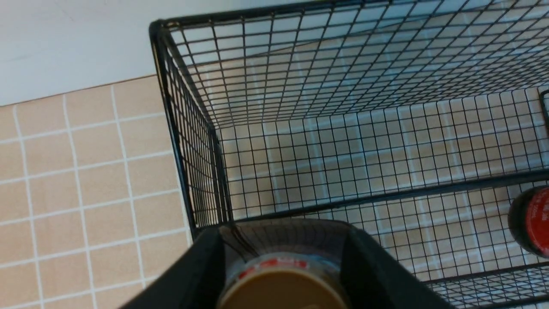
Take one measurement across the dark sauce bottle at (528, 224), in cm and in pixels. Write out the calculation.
True size ≈ 5.5 cm
Opposite edges: (528, 189), (528, 251)
Apparent size = 251 - 189 = 62 px
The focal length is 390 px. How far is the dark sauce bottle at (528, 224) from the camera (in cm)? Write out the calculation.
Distance from the camera = focal length · true size / apparent size = 390 · 5.5 / 62 = 34.6 cm
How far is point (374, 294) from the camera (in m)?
0.086
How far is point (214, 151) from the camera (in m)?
0.369
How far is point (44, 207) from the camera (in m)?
0.390
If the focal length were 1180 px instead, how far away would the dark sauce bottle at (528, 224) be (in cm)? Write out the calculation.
Distance from the camera = focal length · true size / apparent size = 1180 · 5.5 / 62 = 104.7 cm
